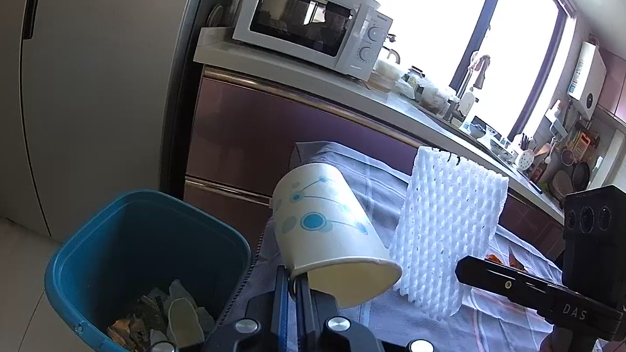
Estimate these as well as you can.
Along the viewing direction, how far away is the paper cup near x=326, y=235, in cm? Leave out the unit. 12.6
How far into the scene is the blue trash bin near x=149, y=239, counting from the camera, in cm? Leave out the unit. 33.8
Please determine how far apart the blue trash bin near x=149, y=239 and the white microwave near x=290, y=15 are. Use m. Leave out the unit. 0.715
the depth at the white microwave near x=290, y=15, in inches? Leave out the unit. 25.9
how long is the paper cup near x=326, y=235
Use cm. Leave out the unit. 9.2
